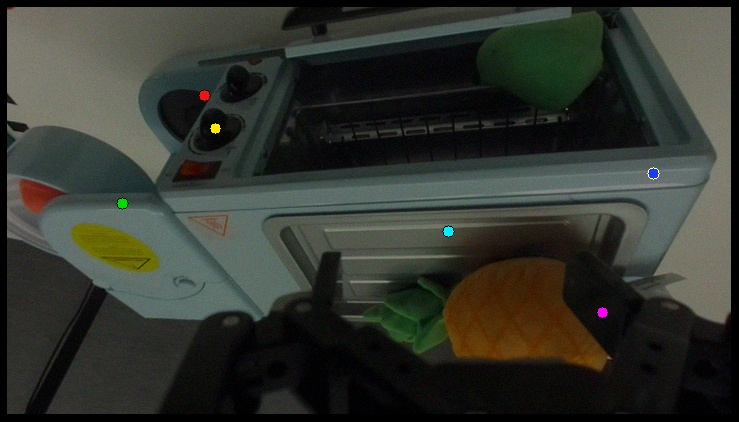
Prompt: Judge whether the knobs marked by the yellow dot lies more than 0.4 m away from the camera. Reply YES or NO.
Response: NO.

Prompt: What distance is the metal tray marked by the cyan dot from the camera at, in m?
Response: The depth is 0.266 m.

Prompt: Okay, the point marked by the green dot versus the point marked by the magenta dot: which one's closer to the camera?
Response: I'd say the point marked by the magenta dot.

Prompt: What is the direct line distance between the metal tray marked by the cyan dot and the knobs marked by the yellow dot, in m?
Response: Approximately 0.182 m.

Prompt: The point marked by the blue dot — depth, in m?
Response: Roughly 0.206 m from the viewpoint.

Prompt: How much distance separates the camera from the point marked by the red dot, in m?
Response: 0.404 m or so.

